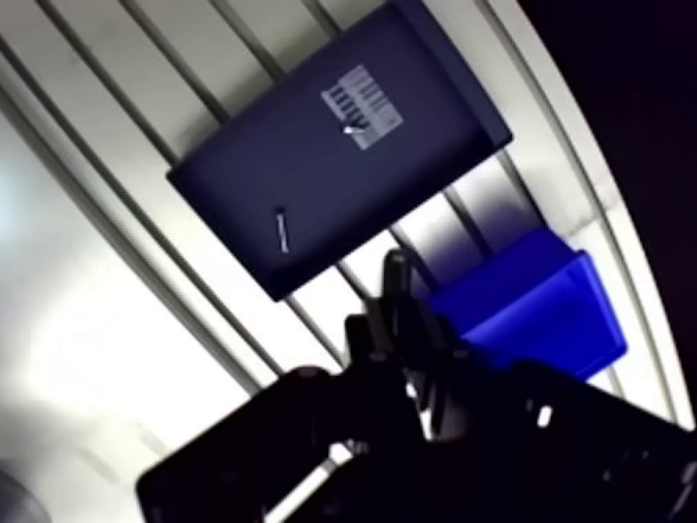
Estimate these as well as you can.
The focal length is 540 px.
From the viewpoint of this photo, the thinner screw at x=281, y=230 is 15 inches away.
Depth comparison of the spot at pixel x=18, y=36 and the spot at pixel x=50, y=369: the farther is the spot at pixel x=50, y=369.
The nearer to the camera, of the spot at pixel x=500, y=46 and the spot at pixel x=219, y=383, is the spot at pixel x=500, y=46.
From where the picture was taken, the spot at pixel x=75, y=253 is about 15 inches away.
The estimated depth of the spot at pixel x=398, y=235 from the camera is 16 inches.
